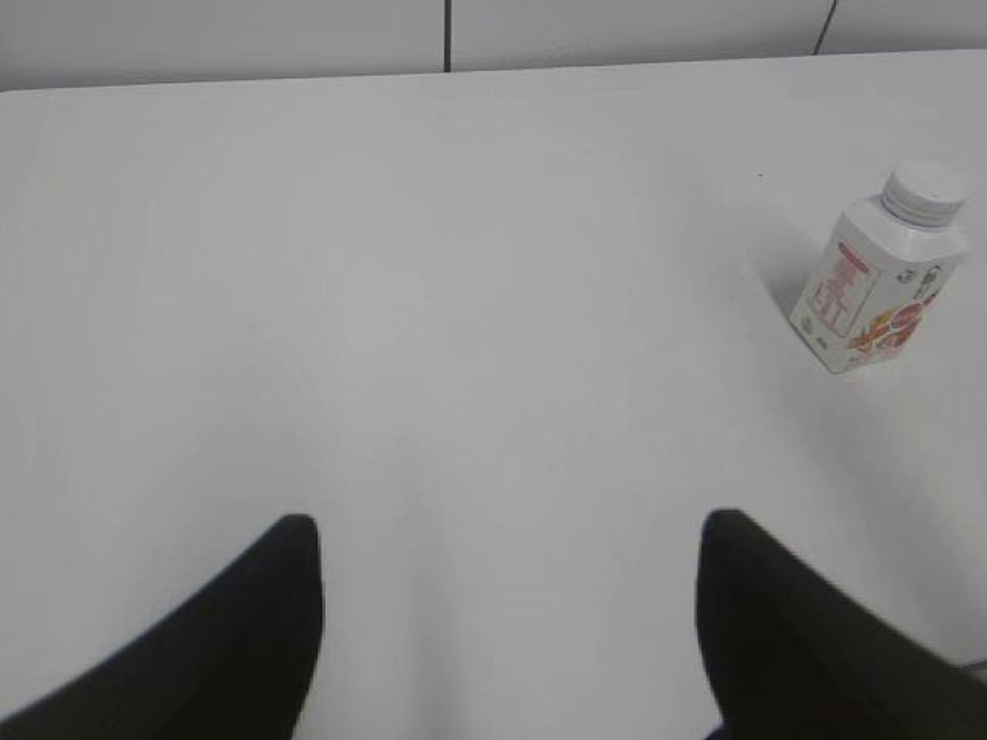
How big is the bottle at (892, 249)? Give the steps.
Physical size ≈ 12.9 cm
Edge pixels: (822, 362), (944, 167)
Apparent size = √((944 − 822)² + (362 − 167)²) = 230 px
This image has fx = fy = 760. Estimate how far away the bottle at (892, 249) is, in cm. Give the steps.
Distance = focal length × physical size / apparent size = 760 × 12.9 / 230 = 42.6 cm
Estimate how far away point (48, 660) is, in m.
0.35
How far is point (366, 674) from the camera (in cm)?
34.6
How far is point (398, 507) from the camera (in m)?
0.40
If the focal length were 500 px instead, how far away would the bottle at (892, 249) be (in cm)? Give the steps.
Distance = focal length × physical size / apparent size = 500 × 12.9 / 230 = 28.0 cm
